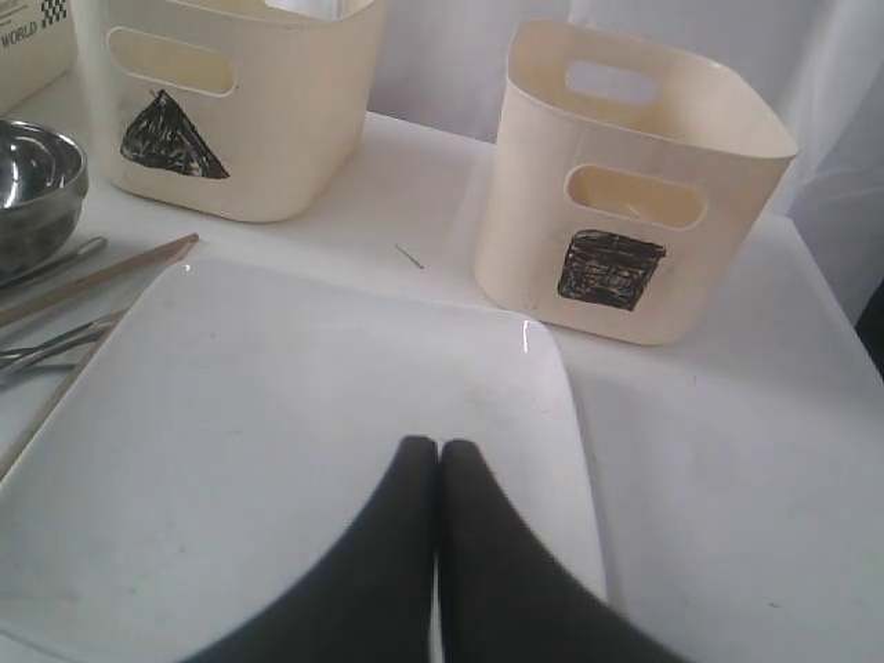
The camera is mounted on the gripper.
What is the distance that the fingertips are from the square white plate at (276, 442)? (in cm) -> 16.8 cm
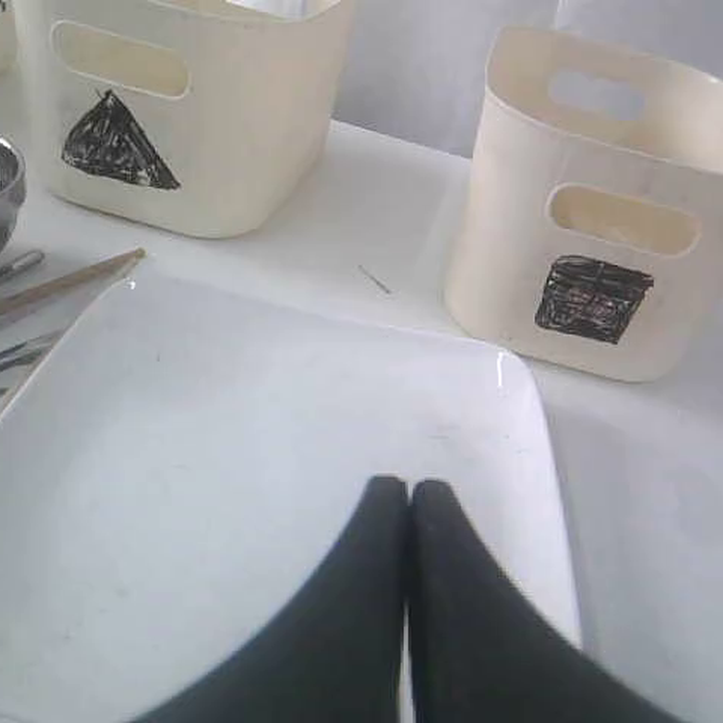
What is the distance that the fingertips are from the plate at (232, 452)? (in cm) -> 17.7 cm
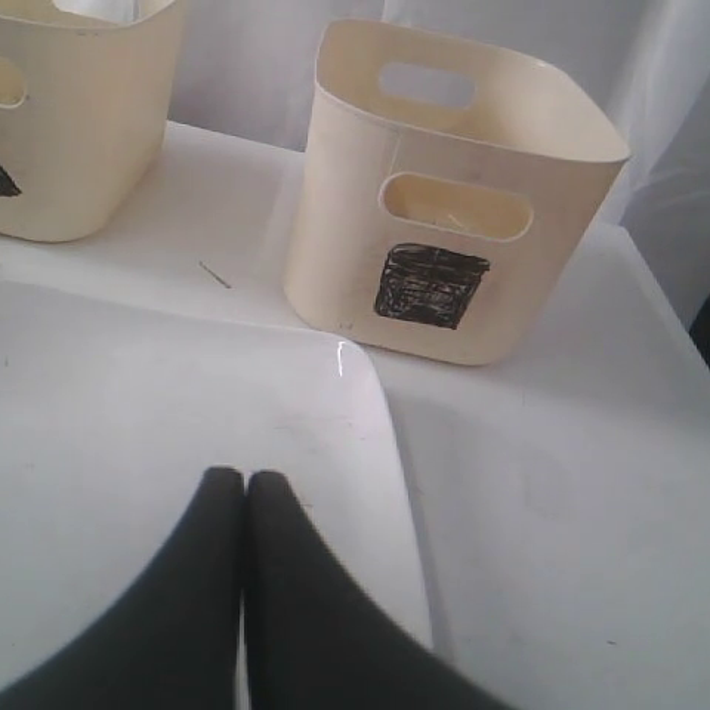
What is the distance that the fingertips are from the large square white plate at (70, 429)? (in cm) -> 18.6 cm
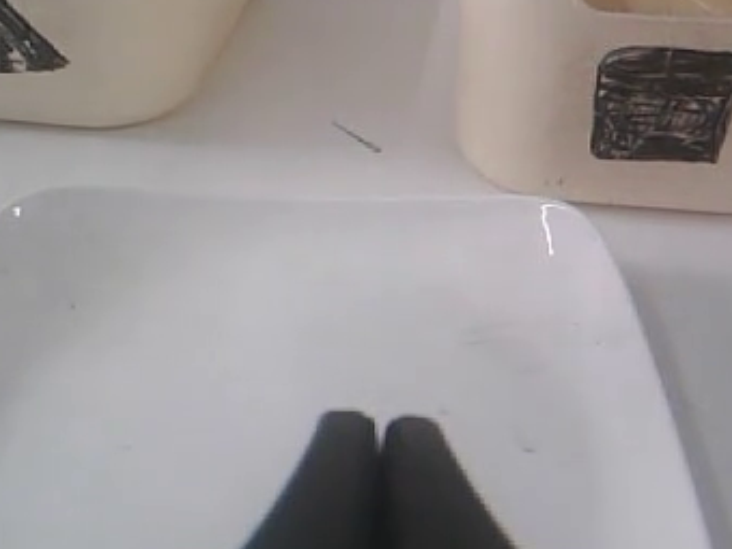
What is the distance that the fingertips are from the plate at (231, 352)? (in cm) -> 27.9 cm
